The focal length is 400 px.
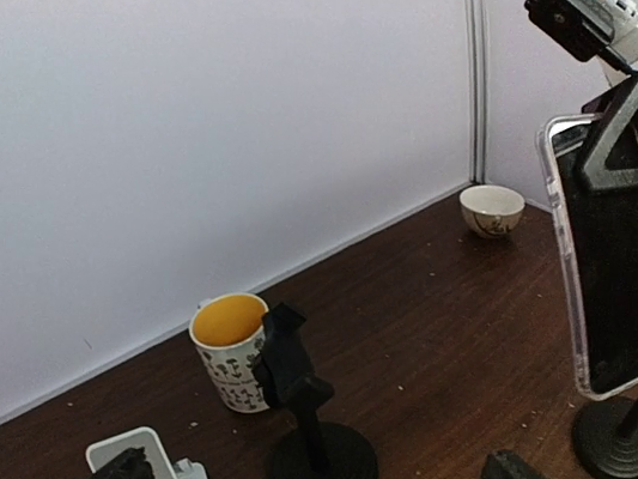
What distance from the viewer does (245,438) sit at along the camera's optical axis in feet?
1.35

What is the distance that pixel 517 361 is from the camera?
1.456 feet

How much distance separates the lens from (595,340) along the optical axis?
0.17m

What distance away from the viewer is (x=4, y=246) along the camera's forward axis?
16.50 inches

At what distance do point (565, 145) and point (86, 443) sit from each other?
1.896 feet

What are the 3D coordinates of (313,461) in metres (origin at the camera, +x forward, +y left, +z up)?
(0.338, 0.005, -0.208)

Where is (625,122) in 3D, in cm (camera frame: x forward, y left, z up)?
(16.9, -16.4, 6.6)

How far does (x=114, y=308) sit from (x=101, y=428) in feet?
0.59

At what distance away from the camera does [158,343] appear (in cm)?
56.8

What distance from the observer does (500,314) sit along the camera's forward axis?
51.7 centimetres

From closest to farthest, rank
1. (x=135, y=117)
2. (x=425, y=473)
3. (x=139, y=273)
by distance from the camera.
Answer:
1. (x=425, y=473)
2. (x=135, y=117)
3. (x=139, y=273)

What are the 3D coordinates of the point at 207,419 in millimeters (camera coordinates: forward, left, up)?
(439, 135, -216)

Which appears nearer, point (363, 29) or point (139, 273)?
point (139, 273)

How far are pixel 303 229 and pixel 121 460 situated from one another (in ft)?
2.03

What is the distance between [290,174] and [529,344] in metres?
0.44

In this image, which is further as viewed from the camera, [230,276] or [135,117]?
[230,276]

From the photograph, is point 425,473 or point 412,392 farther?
point 412,392

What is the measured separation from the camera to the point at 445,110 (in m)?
0.79

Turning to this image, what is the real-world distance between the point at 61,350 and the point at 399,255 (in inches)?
22.38

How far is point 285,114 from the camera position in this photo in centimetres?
59.8

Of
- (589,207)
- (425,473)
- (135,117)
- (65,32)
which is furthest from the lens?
(135,117)

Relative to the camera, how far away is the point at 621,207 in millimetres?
176

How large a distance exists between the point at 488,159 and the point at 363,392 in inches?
26.46
